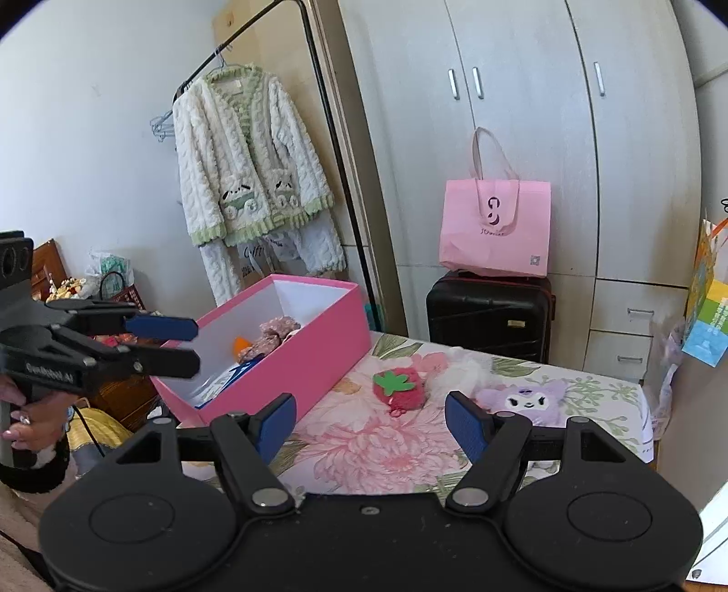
Q1. For the pink box at column 332, row 340 to end up at the purple plush at column 534, row 401, does it shift right or left?
A1. Right

Q2. Based on the image, is the red strawberry plush at column 398, row 387 less than 0.03 m across? (Y/N)
A2. N

Q3. To reach the pink tote bag at column 496, row 225, which way would the pink box at column 332, row 340 need to slide across the image, right or left?
A3. Right

Q4. With the red strawberry plush at column 398, row 387 as the reference, is the purple plush at column 534, row 401 to its left or right in the image?
A4. Right

Q5. Is the red strawberry plush at column 398, row 387 at a smaller or larger distance from the camera than the black suitcase at column 491, row 315? Say closer or farther.
A5. Closer

Q6. does moving the red strawberry plush at column 398, row 387 to the pink tote bag at column 496, row 225 mean bringing it closer to the camera or farther from the camera?
A6. Farther

Q7. Vertical direction only, in the image: which way is the pink tote bag at column 496, row 225 from the purple plush at column 534, row 401, up or down?
A7. Up

Q8. What horizontal direction, left or right, takes the pink box at column 332, row 340 to the black suitcase at column 491, row 315 in this picture?
A8. Right

